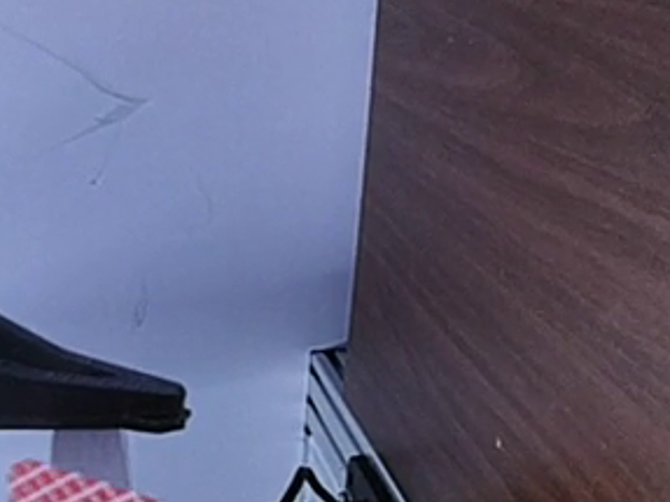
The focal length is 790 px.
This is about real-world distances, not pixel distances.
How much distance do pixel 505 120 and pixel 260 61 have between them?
227mm

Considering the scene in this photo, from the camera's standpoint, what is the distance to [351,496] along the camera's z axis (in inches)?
21.30

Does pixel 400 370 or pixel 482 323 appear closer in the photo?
pixel 482 323

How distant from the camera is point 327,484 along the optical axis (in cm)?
61.8

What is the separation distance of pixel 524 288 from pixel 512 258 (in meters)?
0.016

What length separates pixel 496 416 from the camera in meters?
0.370

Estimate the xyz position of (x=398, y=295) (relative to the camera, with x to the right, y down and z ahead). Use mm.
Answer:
(38, 27, 479)

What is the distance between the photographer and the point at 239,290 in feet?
1.965

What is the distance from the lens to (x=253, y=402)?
0.647m

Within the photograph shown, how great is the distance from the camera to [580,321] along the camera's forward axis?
307 mm

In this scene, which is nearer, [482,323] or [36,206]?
[482,323]

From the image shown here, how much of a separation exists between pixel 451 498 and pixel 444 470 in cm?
1.6

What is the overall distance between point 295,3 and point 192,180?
0.469 feet

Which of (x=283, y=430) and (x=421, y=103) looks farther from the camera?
(x=283, y=430)

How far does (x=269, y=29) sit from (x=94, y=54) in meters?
0.117

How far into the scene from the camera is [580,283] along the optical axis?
12.00 inches

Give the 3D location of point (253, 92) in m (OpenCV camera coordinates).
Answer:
(-0.055, -0.109, 0.536)

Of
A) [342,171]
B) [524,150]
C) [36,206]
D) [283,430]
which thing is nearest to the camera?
[524,150]

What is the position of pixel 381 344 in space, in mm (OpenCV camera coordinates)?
(30, 60, 506)

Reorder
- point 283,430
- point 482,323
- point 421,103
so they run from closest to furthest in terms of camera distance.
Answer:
1. point 482,323
2. point 421,103
3. point 283,430

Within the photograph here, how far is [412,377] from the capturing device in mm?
465

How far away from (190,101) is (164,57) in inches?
1.41

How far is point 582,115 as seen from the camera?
299 millimetres
